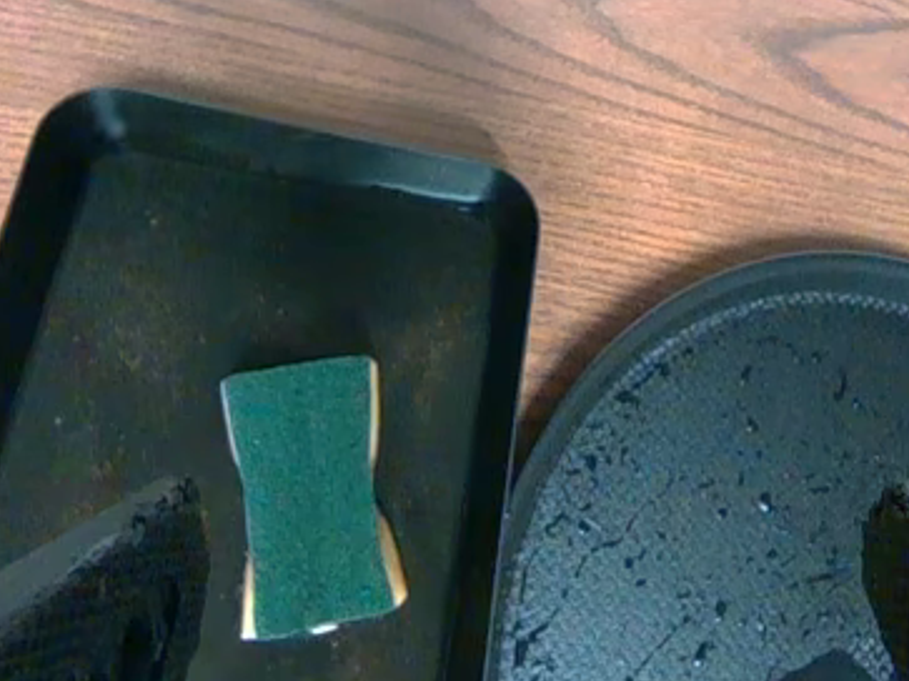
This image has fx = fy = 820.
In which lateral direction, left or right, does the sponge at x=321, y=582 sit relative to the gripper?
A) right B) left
B
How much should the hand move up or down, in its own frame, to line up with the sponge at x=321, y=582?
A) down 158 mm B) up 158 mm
A
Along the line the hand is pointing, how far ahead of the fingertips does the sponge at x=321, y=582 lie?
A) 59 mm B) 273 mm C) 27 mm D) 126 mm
D
